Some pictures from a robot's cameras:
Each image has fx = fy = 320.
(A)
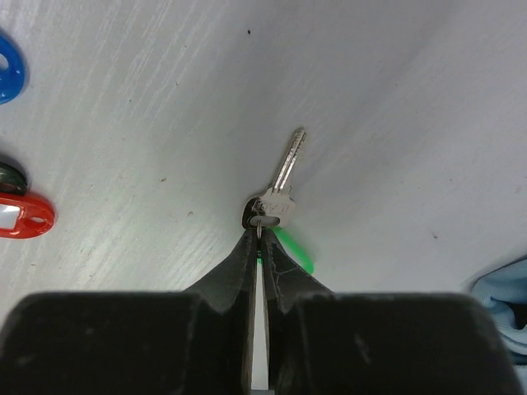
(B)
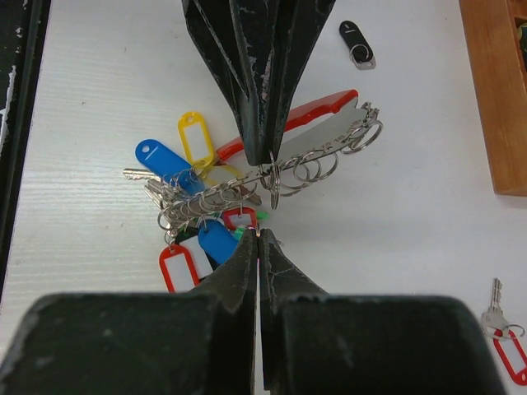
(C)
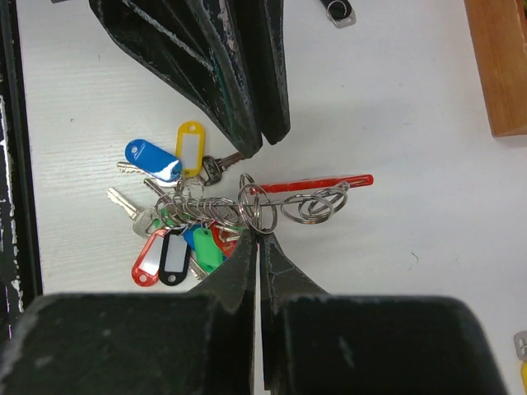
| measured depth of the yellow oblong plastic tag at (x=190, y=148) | 26.5 cm |
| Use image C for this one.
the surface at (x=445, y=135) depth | 30.2 cm |
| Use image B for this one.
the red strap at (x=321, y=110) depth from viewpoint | 18.7 cm |
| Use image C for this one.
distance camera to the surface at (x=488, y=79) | 30.5 cm |
